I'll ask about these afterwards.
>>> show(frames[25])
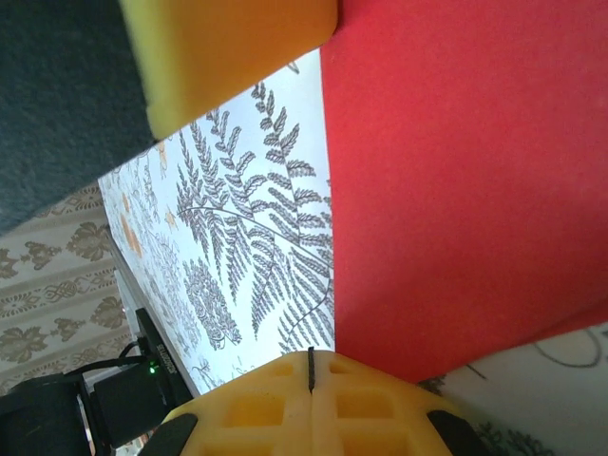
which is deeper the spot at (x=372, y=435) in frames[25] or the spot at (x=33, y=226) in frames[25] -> The spot at (x=33, y=226) in frames[25]
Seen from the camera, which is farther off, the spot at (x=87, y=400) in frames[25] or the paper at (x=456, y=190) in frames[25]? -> The spot at (x=87, y=400) in frames[25]
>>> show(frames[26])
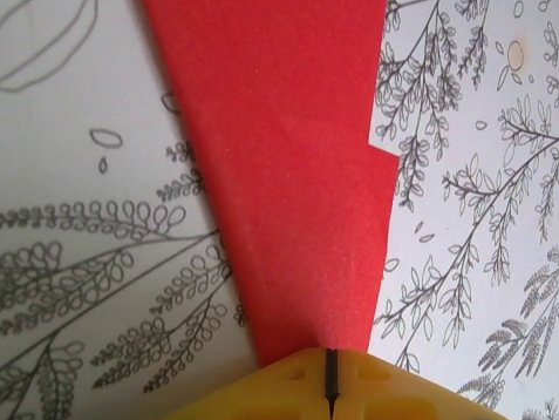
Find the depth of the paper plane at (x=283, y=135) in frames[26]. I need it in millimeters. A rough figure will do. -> ~83 mm
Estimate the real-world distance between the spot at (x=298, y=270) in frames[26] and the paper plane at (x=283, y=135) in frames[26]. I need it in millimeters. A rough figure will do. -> ~26 mm
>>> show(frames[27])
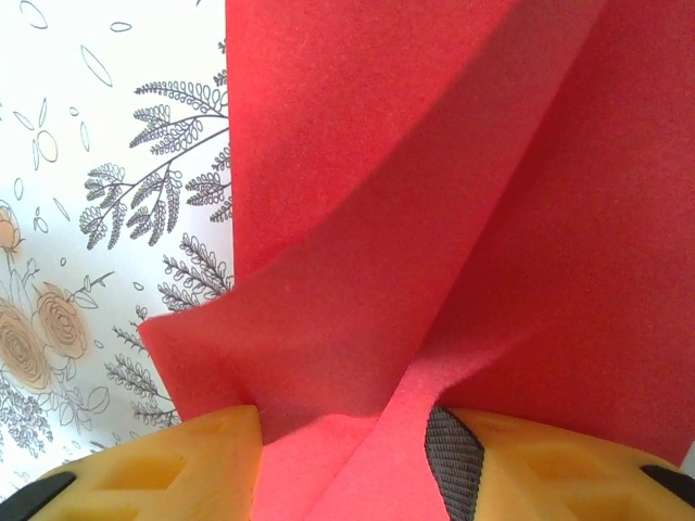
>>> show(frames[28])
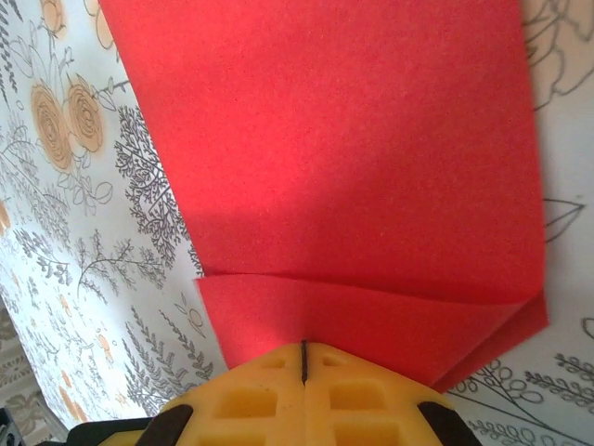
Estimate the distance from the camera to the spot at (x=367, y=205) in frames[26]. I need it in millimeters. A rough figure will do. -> ~97 mm
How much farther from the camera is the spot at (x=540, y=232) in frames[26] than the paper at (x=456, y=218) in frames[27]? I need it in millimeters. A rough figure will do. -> 78 mm
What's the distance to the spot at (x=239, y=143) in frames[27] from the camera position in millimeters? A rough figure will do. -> ~88 mm
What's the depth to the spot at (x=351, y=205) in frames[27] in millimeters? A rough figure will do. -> ~78 mm
